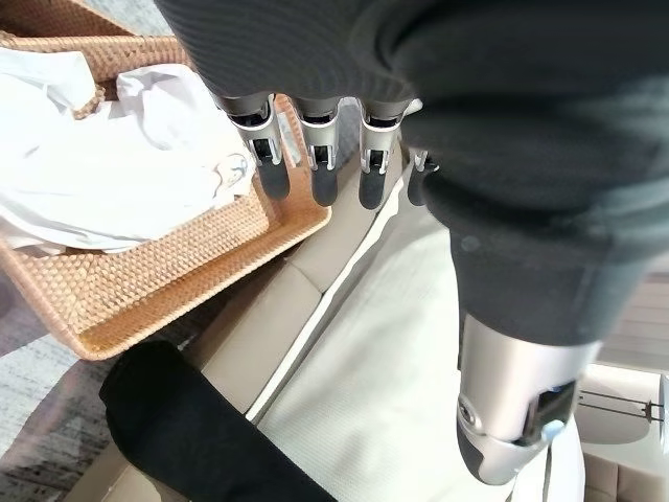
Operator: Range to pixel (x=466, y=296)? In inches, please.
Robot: Approximately 2.6in.
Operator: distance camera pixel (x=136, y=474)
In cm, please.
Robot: Maybe 35.7cm.
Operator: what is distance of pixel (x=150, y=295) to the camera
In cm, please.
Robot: About 42.8cm from the camera.
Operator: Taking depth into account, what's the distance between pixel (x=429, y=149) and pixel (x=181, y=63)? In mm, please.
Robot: Looks like 471mm.
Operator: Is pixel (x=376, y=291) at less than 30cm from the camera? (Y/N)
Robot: N
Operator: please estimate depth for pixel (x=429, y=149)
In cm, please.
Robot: 6.2cm or so.
